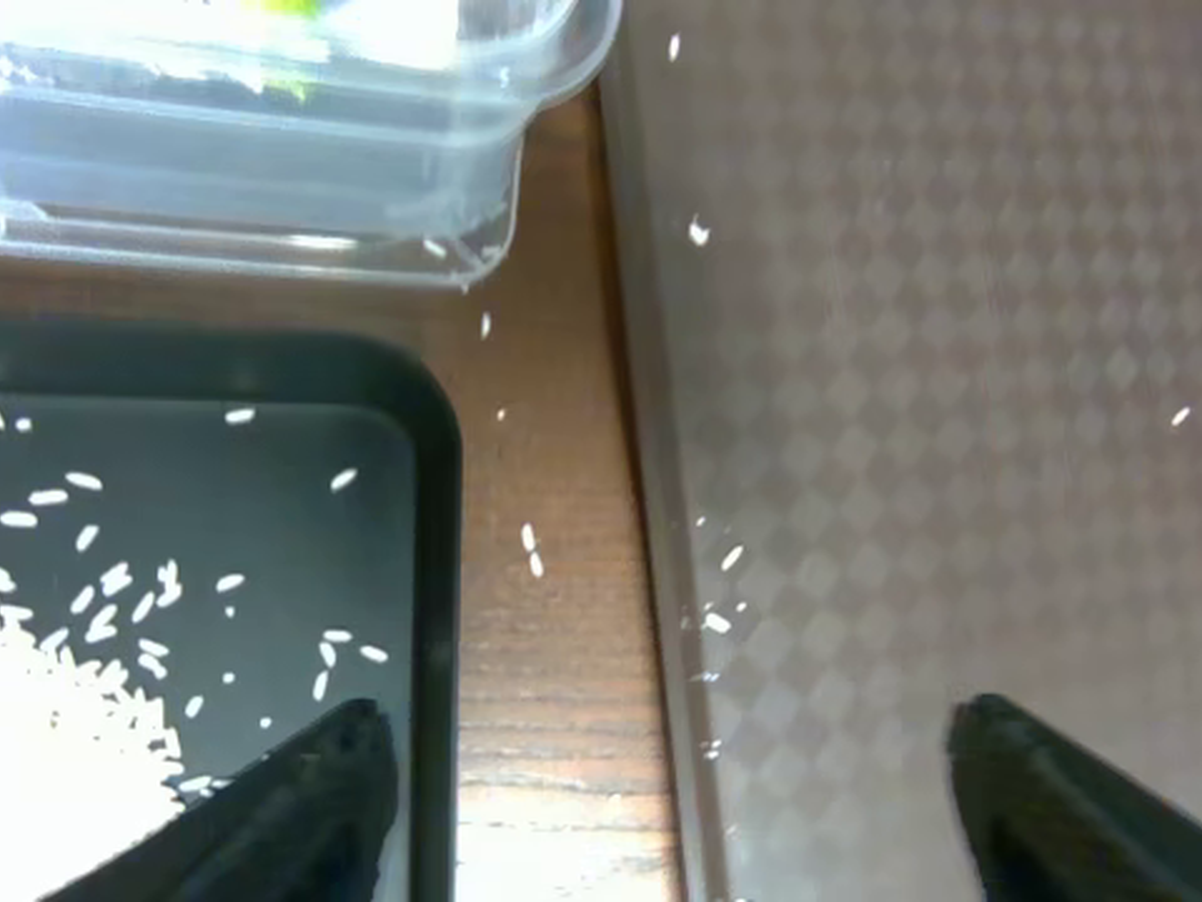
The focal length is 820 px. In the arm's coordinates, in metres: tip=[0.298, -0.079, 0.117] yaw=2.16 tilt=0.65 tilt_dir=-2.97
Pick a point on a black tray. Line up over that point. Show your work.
Black tray: pixel (219, 499)
Spot straight below the gripper: (519, 637)
Error right in the image ~ -0.075 m
Error up in the image ~ 0.034 m
Image right, in the arm's axes = (cos(yaw), sin(yaw)) = (cos(2.16), sin(2.16)) = (-0.556, 0.831)
Image up, in the arm's axes = (-sin(yaw), cos(yaw)) = (-0.831, -0.556)
Move = error right * image right + error up * image up = -0.075 * (-0.556, 0.831) + 0.034 * (-0.831, -0.556) = (0.013, -0.081) m
New position = tip + move = (0.298, -0.079) + (0.013, -0.081) = (0.311, -0.160) m
Distance to move = sqrt(0.013**2 + (-0.081)**2) = 0.082 m
Lined up before the move (within 0.02 m)? 0.082 >= 0.02, so no
